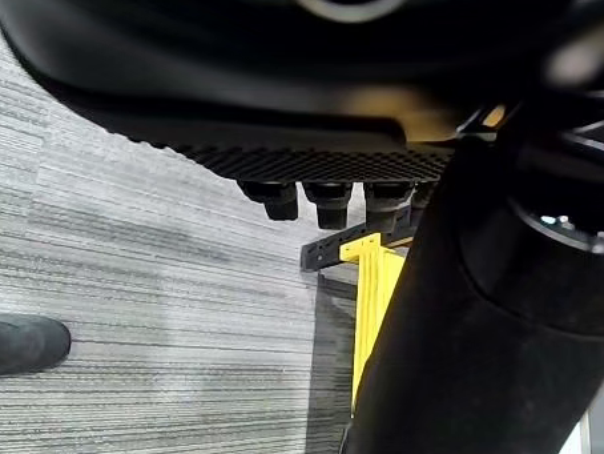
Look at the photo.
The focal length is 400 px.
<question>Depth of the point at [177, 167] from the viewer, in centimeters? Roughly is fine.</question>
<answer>~63 centimeters.</answer>
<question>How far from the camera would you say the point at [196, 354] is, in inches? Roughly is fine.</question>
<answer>~24 inches.</answer>
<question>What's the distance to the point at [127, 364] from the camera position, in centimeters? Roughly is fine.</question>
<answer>~57 centimeters.</answer>
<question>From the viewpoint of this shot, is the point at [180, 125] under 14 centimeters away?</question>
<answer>Yes.</answer>
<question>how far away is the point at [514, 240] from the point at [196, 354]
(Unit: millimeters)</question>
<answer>~611 millimeters.</answer>
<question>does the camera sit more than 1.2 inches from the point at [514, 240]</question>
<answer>Yes.</answer>
